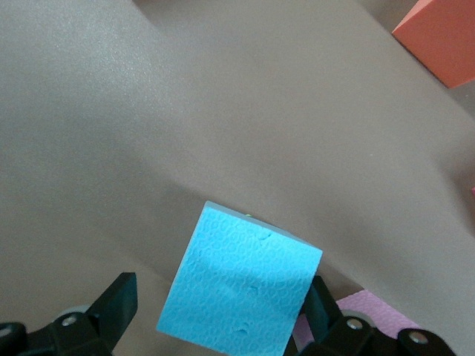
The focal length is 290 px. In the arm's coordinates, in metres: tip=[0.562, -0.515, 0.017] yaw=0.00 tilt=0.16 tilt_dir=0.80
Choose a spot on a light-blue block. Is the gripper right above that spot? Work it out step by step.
Light-blue block: at (241, 285)
Spot straight below the gripper: (221, 289)
Gap right in the picture ≈ 0.007 m
Gap up in the picture ≈ 0.015 m
Picture right, in the arm's axes = (cos(yaw), sin(yaw)) = (cos(0.00), sin(0.00)) = (1.000, 0.000)
Picture up, in the arm's axes = (-sin(yaw), cos(yaw)) = (0.000, 1.000)
Move = gap right × picture right + gap up × picture up = 0.007 × (1.000, 0.000) + 0.015 × (0.000, 1.000) = (0.007, 0.015) m
Target = tip + move = (0.562, -0.515) + (0.007, 0.015) = (0.569, -0.500) m
Length of the move = √(0.007² + 0.015²) = 0.017 m
Lined up (within 0.02 m)? 0.017 < 0.02, so yes
